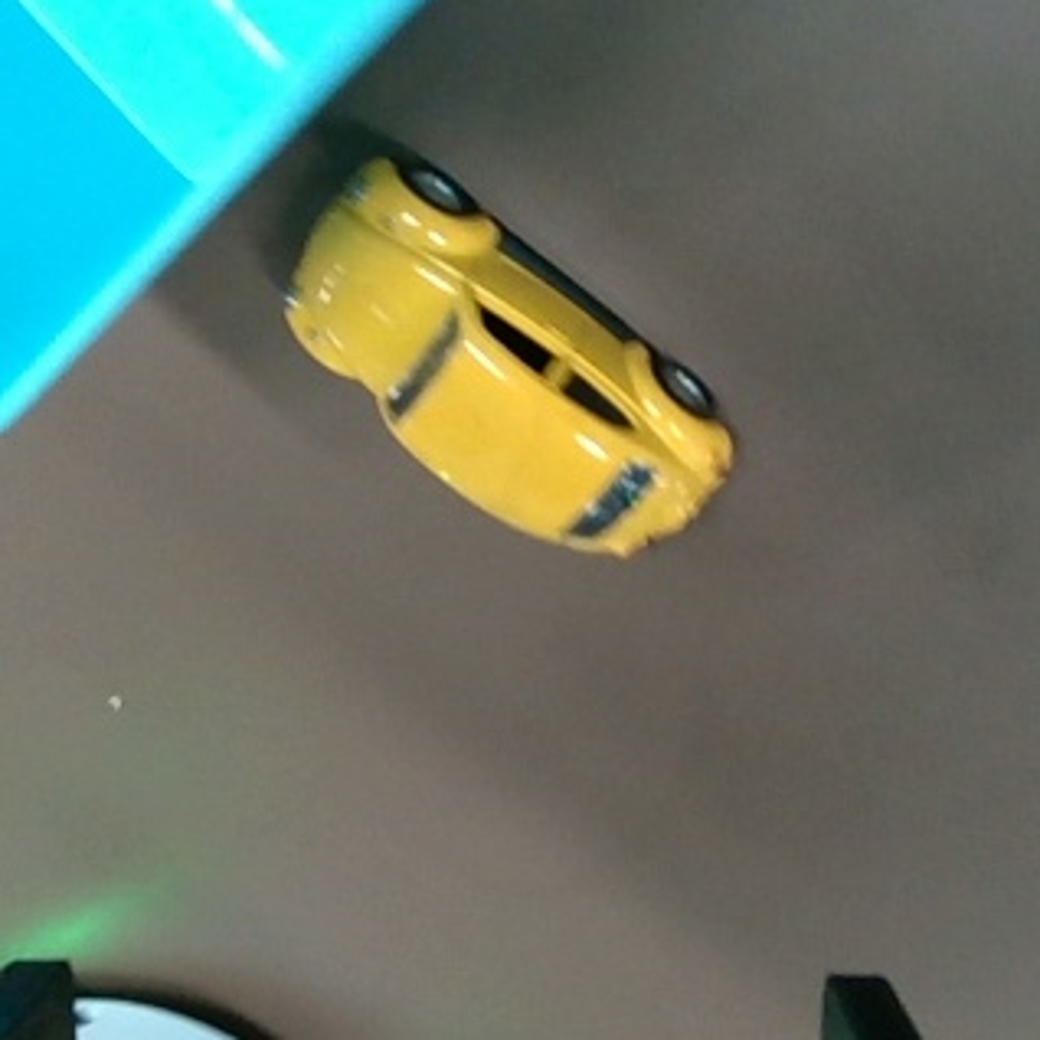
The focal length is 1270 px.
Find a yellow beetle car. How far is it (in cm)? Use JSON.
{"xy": [502, 371], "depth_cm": 26.3}
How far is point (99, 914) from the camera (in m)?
0.452
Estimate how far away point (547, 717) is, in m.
0.353
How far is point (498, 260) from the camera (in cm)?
27.5
